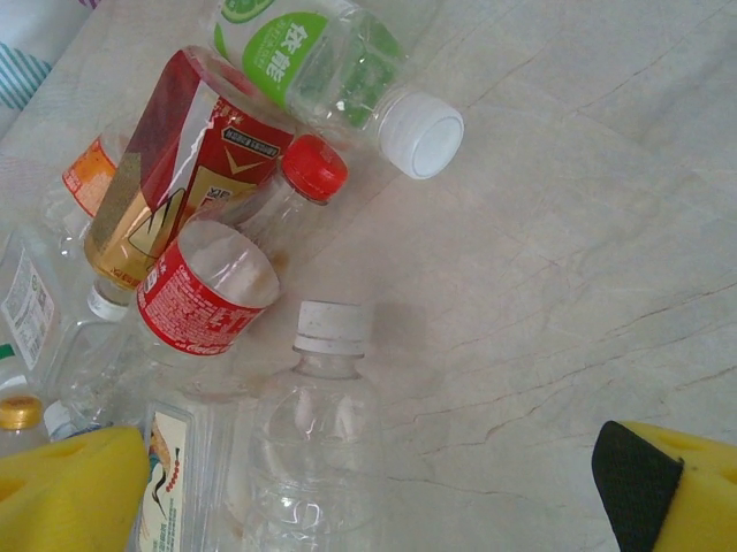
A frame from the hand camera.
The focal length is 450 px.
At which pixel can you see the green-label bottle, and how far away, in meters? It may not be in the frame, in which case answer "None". (323, 59), 0.191 m
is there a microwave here Nope.
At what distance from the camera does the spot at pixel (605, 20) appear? 0.181 m.
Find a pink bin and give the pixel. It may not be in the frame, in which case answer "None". None
